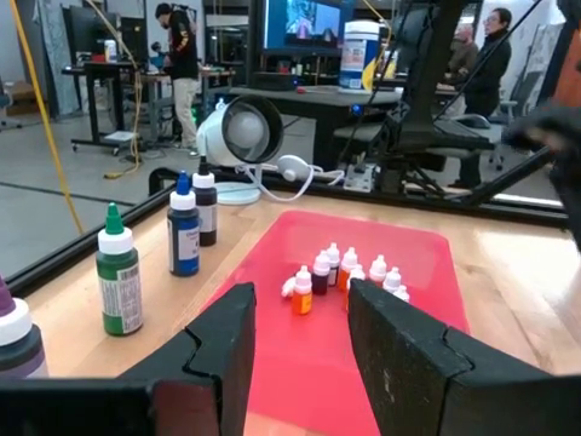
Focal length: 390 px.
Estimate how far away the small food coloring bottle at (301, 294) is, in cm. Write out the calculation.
Real span ≈ 4.6 cm
Endpoints: (301, 267), (301, 314)
Span in the image = 314 - 267 = 47 px
Depth = focal length * real span / span in the image = 390 * 4.6 / 47 = 38.2 cm
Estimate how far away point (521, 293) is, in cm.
44.8
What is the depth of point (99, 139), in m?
3.791
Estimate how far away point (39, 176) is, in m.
3.309
